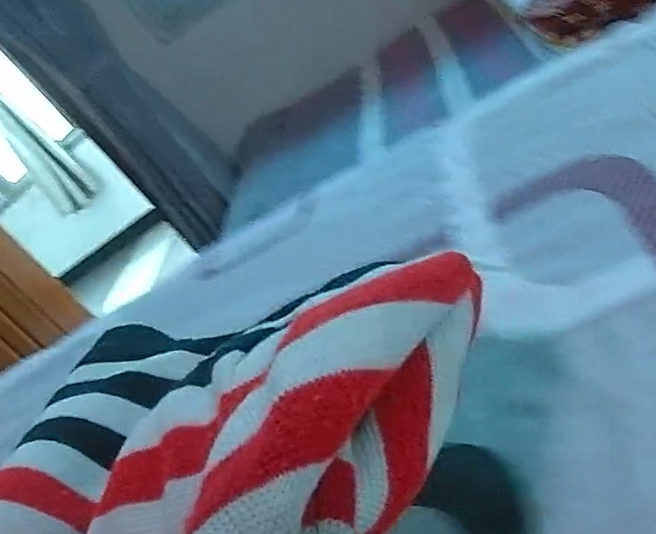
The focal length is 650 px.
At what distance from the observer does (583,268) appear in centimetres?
28.1

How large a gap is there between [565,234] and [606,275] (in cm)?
4.3

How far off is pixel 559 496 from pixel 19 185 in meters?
4.046

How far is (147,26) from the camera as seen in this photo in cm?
182.9

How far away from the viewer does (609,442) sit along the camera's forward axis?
20.4 centimetres

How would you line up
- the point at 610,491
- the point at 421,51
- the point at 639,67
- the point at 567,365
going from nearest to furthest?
the point at 610,491, the point at 567,365, the point at 639,67, the point at 421,51

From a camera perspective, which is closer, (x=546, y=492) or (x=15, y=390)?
(x=546, y=492)

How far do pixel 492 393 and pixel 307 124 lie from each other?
1.496m

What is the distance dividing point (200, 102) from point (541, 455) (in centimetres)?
186.6

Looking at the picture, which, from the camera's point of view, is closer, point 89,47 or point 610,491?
point 610,491

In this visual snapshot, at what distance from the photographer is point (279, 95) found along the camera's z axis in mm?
1917

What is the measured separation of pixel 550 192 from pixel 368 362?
248 mm

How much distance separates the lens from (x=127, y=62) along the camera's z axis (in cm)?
185.9

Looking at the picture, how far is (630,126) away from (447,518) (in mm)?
251

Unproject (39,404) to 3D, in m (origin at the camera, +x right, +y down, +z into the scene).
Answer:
(-0.265, 0.118, 0.550)

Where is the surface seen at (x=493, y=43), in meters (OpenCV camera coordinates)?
(0.376, -0.518, 1.401)

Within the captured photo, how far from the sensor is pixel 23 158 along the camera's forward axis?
138.39 inches

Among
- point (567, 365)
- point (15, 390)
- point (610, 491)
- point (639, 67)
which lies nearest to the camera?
point (610, 491)

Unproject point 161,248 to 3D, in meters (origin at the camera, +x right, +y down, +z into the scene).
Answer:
(-0.851, -0.110, 3.318)

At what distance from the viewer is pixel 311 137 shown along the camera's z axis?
5.256 ft

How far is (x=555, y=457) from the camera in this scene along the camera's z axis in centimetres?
21.2

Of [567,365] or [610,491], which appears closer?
[610,491]

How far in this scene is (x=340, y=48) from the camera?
1836 millimetres
